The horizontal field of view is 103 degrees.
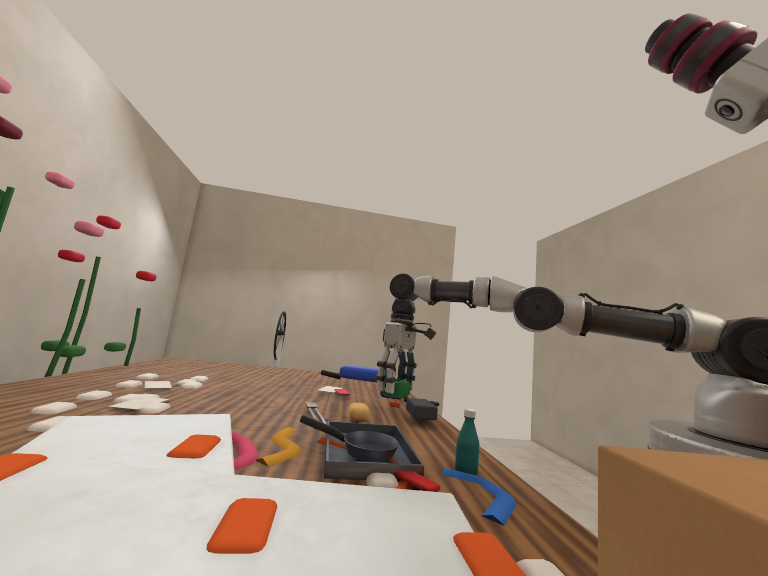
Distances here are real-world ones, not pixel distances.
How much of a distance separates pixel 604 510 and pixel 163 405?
1.181 metres

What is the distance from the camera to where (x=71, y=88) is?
1.832 m

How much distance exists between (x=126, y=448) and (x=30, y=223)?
1902 millimetres

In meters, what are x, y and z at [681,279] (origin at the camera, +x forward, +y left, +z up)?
(2.391, -2.322, 0.066)

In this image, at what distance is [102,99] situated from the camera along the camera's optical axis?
81.15 inches

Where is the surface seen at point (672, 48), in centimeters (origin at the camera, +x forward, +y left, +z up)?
(59.0, -55.6, 46.2)

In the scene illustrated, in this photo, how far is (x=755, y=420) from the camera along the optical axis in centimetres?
50.8

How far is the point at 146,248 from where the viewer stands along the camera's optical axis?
8.978 feet

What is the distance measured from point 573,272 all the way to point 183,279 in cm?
439.0

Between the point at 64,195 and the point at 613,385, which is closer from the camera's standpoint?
the point at 64,195

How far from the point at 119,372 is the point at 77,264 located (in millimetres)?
1090

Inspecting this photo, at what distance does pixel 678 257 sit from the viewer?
2433mm

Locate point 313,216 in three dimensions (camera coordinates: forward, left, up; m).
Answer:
(3.738, 0.860, 0.873)

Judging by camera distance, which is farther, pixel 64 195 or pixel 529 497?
pixel 64 195

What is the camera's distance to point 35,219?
1724 millimetres

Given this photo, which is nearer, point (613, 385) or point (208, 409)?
point (208, 409)

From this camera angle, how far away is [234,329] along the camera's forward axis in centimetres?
341.1

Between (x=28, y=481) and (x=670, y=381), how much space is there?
11.113 ft

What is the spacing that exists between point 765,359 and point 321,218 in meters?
3.658

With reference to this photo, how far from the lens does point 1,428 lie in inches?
28.44

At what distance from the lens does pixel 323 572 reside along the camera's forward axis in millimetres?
369

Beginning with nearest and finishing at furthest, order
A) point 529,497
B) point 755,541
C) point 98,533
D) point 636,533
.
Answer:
point 755,541
point 636,533
point 98,533
point 529,497

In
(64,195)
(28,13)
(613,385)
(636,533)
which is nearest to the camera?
(636,533)
